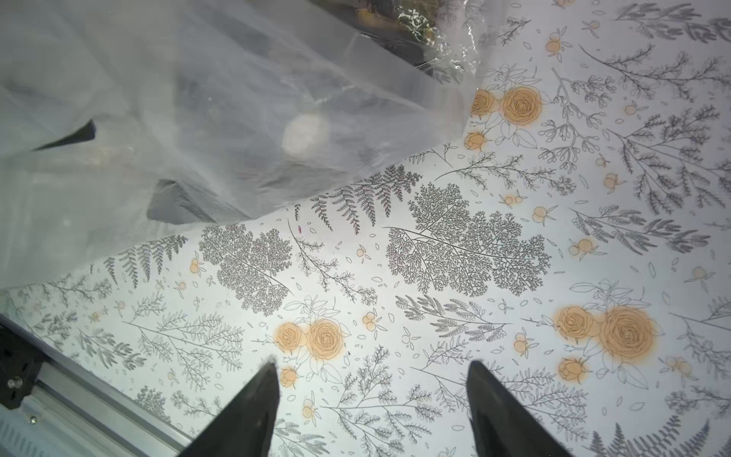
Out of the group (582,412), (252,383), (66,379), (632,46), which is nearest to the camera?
(252,383)

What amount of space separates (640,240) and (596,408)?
0.484 ft

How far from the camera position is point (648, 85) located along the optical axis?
246mm

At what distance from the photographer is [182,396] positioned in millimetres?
293

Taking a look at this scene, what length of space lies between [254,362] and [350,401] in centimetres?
11.3

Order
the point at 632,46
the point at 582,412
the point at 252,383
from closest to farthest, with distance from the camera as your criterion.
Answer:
the point at 252,383
the point at 582,412
the point at 632,46

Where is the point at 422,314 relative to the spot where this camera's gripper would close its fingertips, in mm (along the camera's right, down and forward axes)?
(54, 29, 164)

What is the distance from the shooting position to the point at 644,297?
0.229 meters

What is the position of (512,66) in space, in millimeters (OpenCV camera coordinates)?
(152, -161, 269)

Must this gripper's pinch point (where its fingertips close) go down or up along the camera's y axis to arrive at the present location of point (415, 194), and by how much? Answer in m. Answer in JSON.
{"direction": "up", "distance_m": 0.086}

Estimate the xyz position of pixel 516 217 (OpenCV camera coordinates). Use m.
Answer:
(0.147, -0.012, 0.254)

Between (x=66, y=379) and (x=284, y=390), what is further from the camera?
(x=66, y=379)

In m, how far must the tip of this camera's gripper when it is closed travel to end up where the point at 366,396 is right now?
0.196

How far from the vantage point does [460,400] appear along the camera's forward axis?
9.64 inches

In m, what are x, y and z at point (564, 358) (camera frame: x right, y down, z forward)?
(0.179, 0.110, 0.234)

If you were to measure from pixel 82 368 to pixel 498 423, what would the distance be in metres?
0.479

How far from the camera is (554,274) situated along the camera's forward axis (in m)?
0.243

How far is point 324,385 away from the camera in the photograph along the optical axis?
268 millimetres

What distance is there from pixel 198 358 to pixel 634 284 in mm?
451

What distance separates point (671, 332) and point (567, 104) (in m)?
0.215

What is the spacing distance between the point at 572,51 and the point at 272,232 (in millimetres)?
364

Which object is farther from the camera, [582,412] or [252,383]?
[582,412]

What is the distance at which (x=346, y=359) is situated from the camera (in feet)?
0.875

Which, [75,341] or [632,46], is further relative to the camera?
[75,341]

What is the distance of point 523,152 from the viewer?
0.259 m

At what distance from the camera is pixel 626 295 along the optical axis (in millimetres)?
232

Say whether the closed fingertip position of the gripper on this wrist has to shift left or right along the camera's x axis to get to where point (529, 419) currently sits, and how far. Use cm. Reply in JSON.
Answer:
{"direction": "right", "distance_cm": 4.3}
